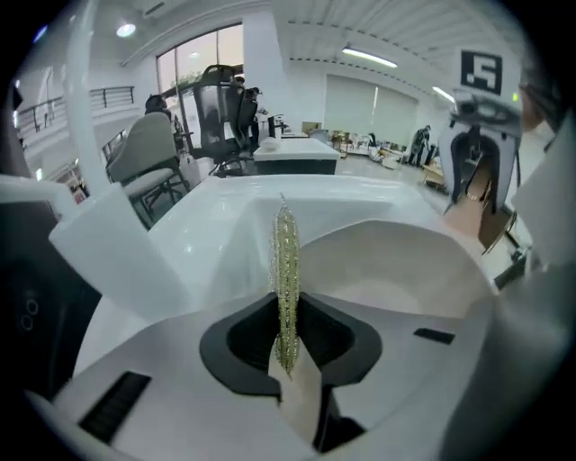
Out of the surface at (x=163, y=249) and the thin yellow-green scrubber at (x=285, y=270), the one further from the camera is the surface at (x=163, y=249).
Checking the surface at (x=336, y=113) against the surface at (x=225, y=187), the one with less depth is the surface at (x=225, y=187).
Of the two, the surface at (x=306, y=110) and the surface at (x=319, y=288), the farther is the surface at (x=306, y=110).
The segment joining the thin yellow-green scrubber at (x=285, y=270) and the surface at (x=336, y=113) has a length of 5.04 m.
